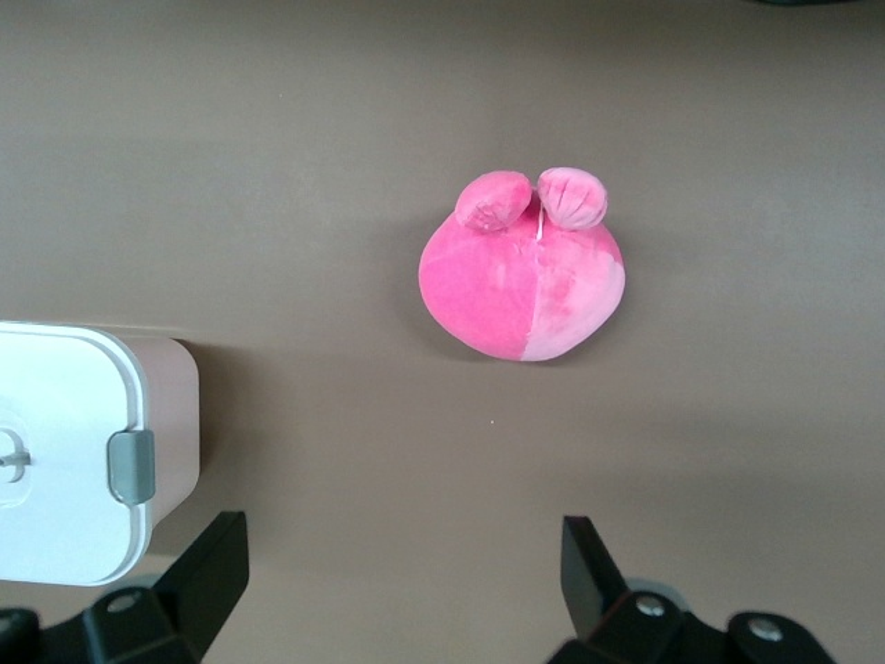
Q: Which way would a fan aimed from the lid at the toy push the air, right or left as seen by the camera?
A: right
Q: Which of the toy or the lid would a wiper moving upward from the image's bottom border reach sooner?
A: the lid
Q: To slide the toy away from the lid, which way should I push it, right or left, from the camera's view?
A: right
